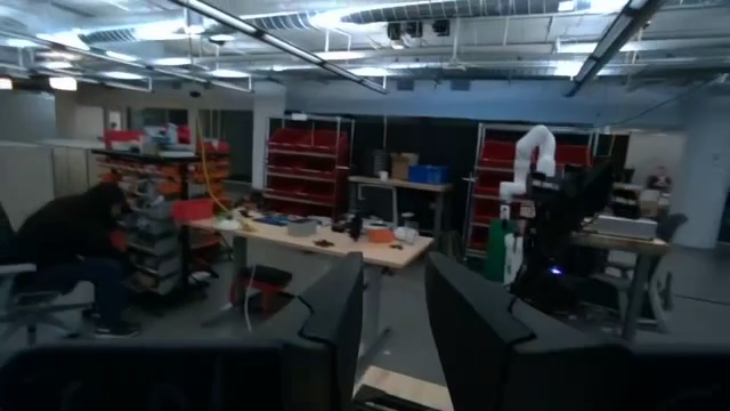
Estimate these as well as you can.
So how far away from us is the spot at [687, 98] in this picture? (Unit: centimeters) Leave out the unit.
466.8
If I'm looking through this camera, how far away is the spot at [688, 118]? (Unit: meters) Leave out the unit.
4.673
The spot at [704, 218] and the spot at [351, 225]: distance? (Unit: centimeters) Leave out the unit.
480.2
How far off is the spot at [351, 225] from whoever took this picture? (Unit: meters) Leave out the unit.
2.739
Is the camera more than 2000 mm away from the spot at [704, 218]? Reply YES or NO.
YES
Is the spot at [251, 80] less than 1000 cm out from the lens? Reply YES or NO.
YES
